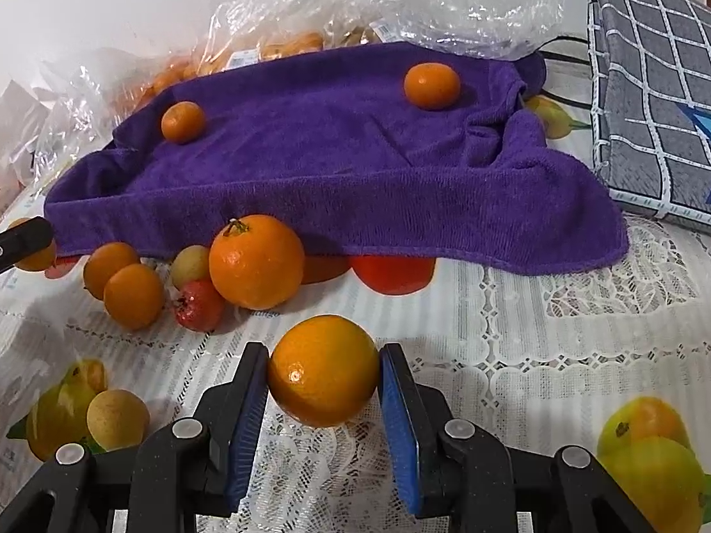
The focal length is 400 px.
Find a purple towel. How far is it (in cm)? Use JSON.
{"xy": [320, 143], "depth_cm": 26.2}
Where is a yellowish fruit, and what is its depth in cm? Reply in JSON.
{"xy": [118, 417], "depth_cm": 12.9}
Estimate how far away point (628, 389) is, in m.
0.103
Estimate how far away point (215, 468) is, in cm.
7.2
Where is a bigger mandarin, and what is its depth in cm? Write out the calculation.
Position in the image: (256, 258)
Endpoints: (257, 214), (257, 310)
Apparent span = 310 − 214 = 96 px
Physical span ≈ 4.1 cm
Depth = focal length × physical span ÷ apparent span = 400 × 4.1 ÷ 96 = 17.1 cm
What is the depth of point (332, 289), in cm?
17.7
